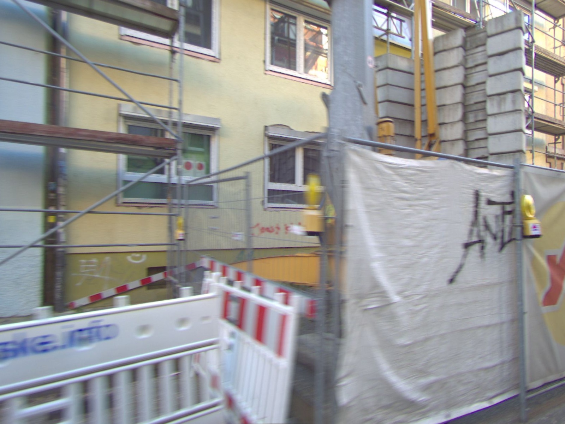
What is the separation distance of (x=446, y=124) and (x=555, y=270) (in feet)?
10.1

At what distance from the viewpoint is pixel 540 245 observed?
300 centimetres

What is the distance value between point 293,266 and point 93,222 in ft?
11.0

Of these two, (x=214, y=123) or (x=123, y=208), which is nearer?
(x=123, y=208)

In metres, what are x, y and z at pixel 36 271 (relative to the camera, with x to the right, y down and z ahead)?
(-3.66, 0.86, 5.14)

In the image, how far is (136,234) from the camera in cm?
598

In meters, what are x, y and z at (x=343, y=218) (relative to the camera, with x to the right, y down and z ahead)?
(0.34, 0.04, 1.97)

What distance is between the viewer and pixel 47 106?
532 centimetres

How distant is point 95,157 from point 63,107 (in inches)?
33.0

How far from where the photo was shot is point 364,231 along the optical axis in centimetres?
215

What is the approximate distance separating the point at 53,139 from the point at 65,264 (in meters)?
1.86

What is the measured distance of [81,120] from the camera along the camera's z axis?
5.57m

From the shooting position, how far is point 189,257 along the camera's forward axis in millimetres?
6311

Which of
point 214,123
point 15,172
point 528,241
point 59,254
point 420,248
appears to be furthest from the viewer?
point 214,123

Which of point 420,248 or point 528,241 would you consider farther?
point 528,241

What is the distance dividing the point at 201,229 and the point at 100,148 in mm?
2143

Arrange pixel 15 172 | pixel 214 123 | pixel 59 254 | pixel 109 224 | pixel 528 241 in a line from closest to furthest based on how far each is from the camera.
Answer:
1. pixel 528 241
2. pixel 15 172
3. pixel 59 254
4. pixel 109 224
5. pixel 214 123

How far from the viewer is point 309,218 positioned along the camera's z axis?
75.8 inches

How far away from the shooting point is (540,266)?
2.98 meters

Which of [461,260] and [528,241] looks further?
[528,241]

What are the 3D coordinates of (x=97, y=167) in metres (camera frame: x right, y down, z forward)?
(-3.04, -0.70, 5.68)

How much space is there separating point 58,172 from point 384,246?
17.3 feet

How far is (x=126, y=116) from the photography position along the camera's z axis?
5940 mm
